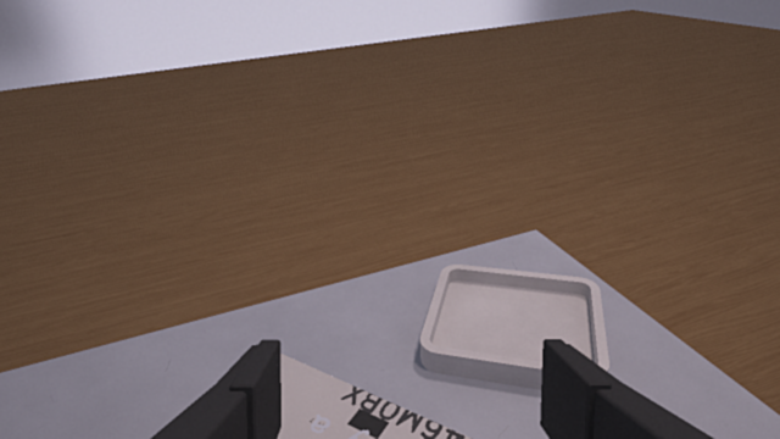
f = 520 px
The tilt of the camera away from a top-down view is 61 deg.
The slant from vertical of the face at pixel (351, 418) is 90 deg.
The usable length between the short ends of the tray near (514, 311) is 0.103 meters.
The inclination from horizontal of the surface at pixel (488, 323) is 0 deg.
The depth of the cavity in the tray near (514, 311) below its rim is 0.011 meters.
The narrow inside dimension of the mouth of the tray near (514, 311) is 0.088 meters.
